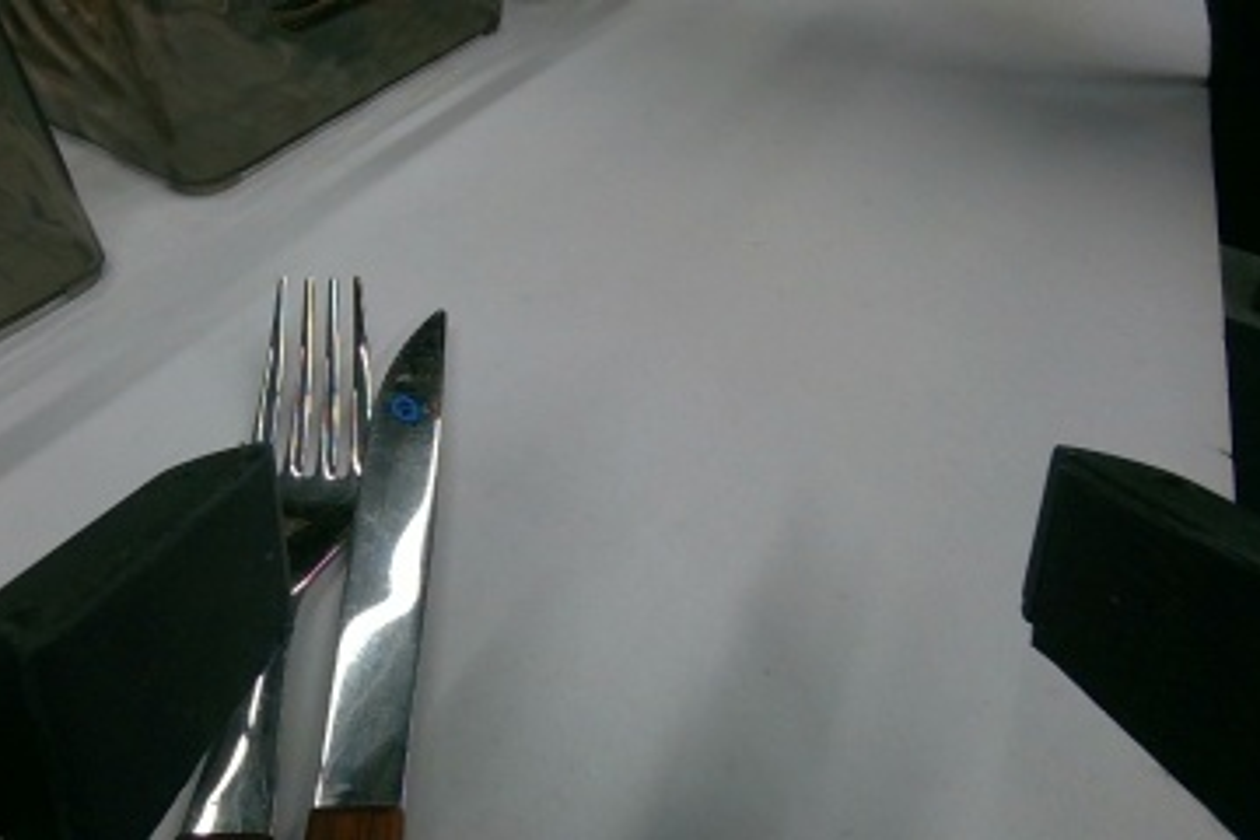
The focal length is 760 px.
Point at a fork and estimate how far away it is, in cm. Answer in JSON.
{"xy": [313, 526], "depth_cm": 14.2}
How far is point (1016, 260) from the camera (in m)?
0.231
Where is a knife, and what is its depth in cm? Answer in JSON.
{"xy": [369, 712], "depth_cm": 12.0}
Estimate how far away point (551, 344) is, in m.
0.184
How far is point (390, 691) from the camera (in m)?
0.123
